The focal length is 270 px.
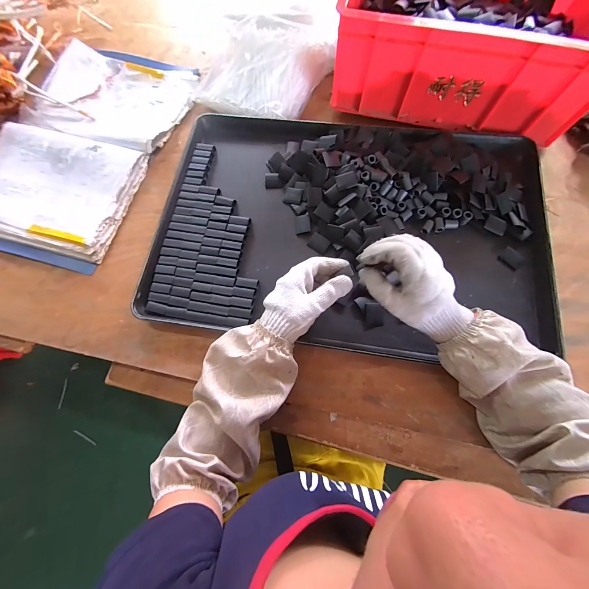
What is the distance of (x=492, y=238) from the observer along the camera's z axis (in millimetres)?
416

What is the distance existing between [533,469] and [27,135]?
0.94 m

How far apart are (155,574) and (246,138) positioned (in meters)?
0.59

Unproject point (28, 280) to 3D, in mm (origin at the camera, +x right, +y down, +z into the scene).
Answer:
(-442, -24, 446)

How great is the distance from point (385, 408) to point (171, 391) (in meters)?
0.31

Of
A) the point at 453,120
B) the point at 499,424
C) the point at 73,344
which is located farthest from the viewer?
the point at 453,120

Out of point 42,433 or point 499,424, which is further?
point 42,433

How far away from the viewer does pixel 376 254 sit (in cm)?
29.6

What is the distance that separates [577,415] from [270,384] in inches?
12.75

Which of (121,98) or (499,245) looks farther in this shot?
(121,98)

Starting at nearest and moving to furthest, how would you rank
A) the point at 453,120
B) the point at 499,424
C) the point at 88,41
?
the point at 499,424 < the point at 453,120 < the point at 88,41

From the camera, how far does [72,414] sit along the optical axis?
1122 millimetres

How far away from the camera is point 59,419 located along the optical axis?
1.11m

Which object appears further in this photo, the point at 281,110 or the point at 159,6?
the point at 159,6

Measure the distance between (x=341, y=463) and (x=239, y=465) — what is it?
190 millimetres

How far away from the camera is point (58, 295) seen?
1.427 feet

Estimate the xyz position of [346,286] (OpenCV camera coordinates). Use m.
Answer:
(0.065, -0.010, 0.334)

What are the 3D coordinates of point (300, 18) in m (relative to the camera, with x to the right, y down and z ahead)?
(0.012, -0.526, 0.512)

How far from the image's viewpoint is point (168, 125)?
52.2 cm

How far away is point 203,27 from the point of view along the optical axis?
2.071 ft

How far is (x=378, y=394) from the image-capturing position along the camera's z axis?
366 mm

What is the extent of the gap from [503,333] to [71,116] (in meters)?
0.82

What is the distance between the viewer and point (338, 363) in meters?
0.37
